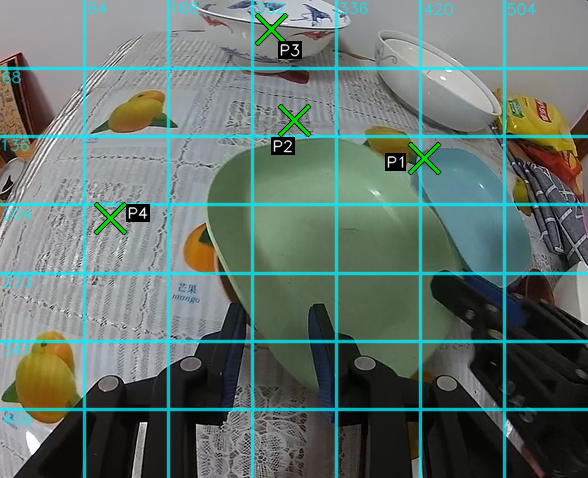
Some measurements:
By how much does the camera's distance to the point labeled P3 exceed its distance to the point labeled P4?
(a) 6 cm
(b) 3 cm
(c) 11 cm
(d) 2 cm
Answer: (b)
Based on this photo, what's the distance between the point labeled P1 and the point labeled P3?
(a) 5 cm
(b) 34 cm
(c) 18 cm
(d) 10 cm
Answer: (c)
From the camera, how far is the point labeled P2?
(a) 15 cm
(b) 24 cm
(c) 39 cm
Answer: (b)
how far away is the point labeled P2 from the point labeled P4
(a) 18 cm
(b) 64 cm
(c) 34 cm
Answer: (a)
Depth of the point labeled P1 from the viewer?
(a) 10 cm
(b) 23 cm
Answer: (b)
